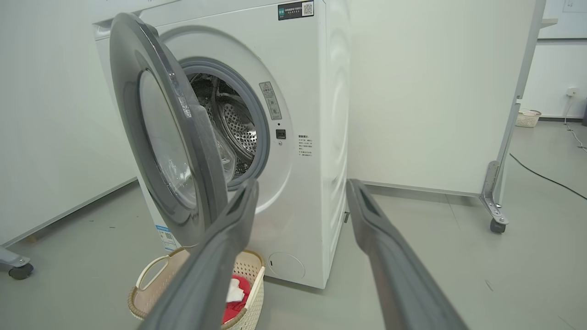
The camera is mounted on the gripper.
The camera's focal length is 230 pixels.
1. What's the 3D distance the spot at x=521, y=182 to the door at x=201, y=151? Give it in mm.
1429 millimetres
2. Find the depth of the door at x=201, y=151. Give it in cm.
27.6 centimetres
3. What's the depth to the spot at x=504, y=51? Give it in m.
0.733 metres
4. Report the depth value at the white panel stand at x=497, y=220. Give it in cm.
74.8 centimetres
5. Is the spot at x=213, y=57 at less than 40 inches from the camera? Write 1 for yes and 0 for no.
1
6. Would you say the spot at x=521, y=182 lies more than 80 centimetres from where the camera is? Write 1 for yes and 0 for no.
1
